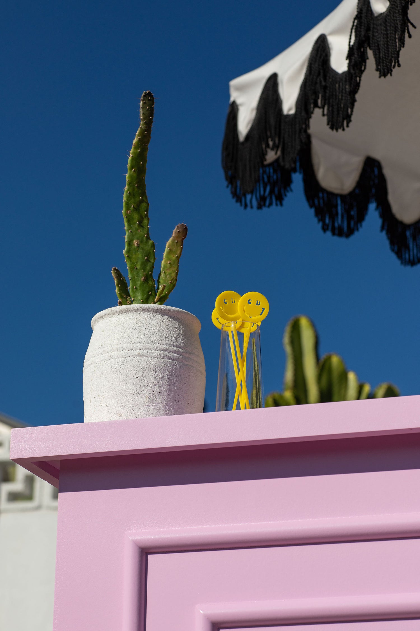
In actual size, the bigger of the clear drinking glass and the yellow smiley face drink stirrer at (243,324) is the yellow smiley face drink stirrer.
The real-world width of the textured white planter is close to 0.17 m.
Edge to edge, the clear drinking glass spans 0.06 m.
